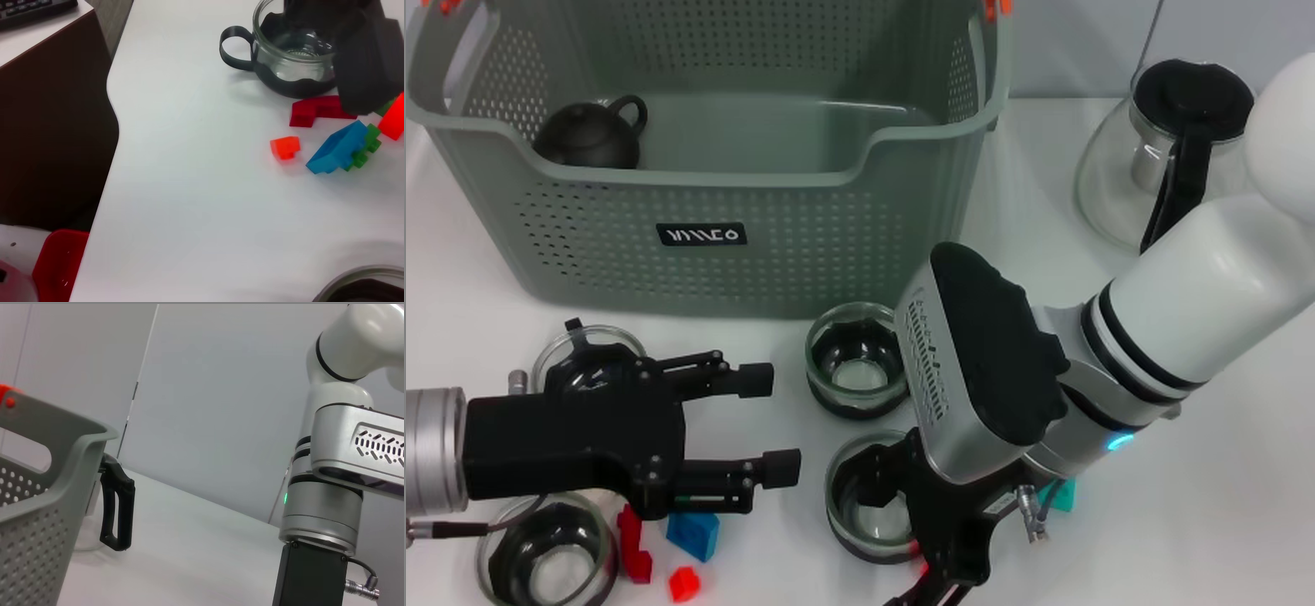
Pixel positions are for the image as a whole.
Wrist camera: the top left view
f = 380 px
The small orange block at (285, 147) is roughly 1.9 cm across.
